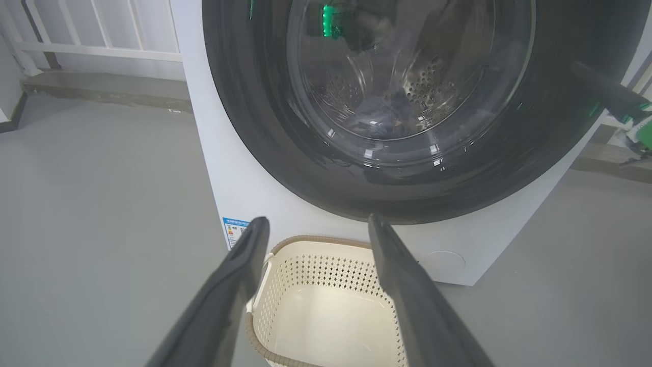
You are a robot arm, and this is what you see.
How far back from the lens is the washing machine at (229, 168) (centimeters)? 43.4cm
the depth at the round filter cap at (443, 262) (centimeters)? 50.0cm
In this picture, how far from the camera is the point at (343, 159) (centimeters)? 37.5cm
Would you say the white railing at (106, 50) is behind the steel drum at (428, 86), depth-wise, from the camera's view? yes
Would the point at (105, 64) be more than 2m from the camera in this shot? no
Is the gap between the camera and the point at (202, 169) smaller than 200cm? yes
